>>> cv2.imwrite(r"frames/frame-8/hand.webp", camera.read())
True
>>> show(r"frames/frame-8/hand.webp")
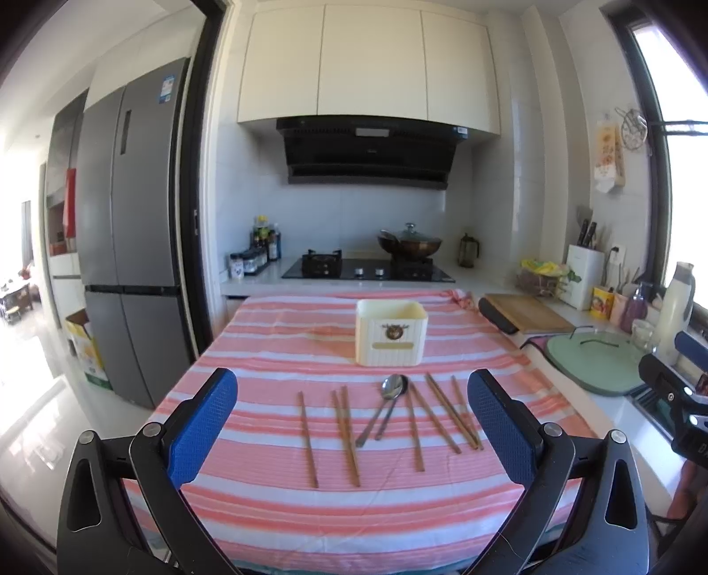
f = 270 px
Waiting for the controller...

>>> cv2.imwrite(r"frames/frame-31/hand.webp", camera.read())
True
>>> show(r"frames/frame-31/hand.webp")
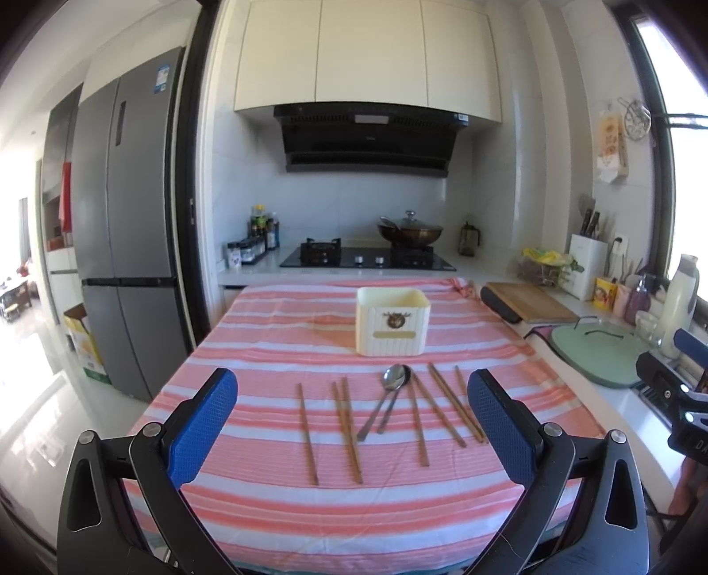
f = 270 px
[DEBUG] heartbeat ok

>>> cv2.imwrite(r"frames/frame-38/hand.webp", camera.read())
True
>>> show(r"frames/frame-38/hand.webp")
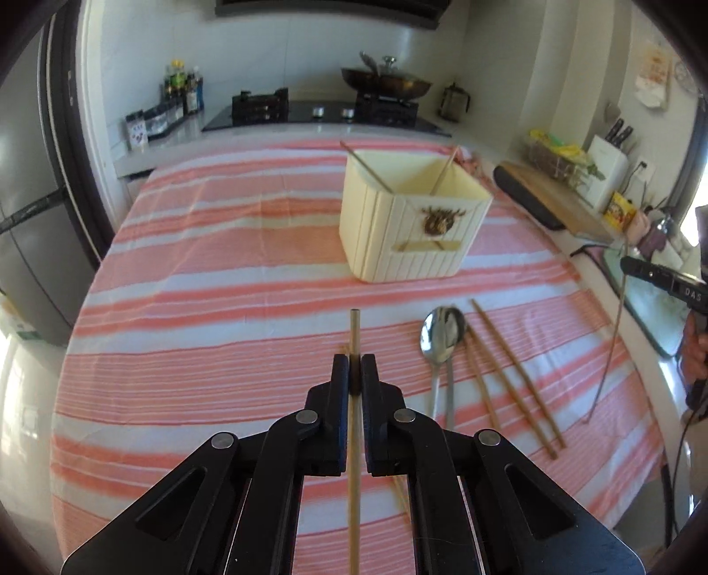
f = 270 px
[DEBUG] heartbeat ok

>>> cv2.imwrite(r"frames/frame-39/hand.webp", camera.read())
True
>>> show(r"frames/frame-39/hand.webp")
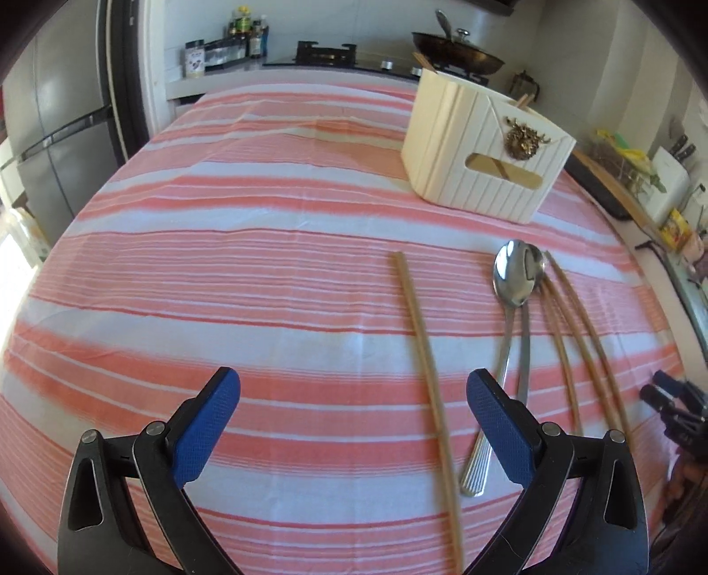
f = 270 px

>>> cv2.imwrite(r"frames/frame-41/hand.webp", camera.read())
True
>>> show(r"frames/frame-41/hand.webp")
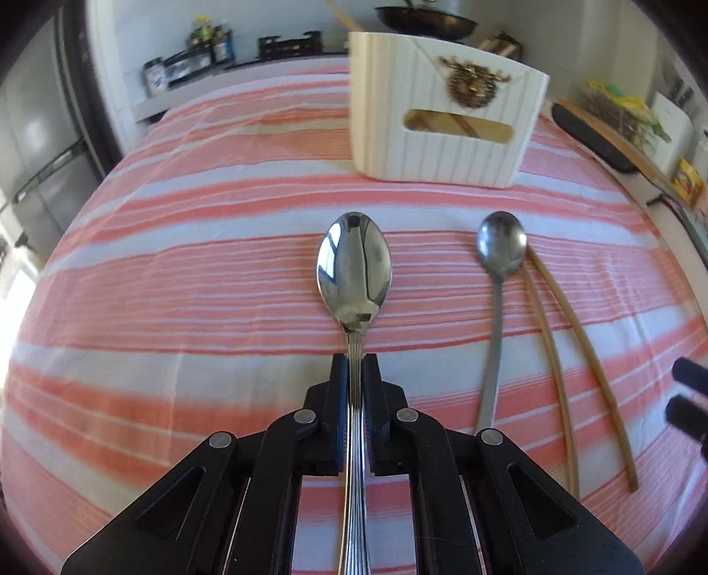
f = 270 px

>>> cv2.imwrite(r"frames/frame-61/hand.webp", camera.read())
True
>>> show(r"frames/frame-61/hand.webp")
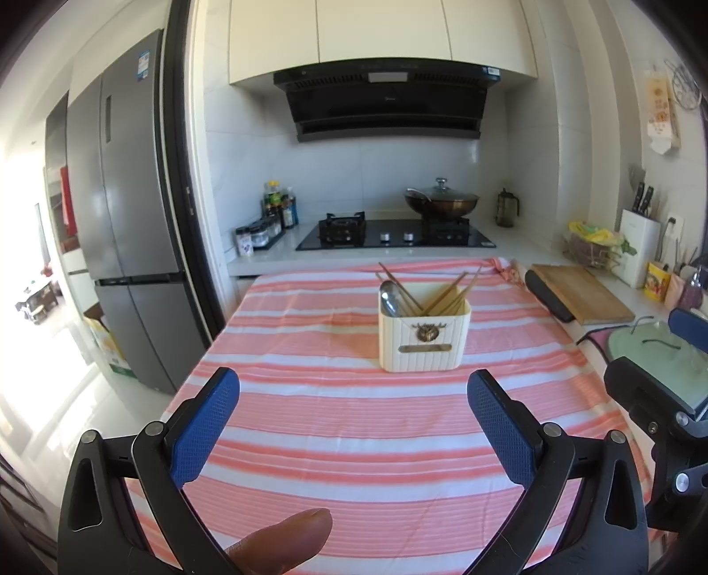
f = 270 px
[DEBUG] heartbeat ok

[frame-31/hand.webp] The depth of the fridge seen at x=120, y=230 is 89 cm.
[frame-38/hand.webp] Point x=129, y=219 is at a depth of 39 cm.
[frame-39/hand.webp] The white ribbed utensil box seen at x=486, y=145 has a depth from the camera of 20 cm.
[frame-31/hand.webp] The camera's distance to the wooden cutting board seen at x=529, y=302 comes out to 73 cm.
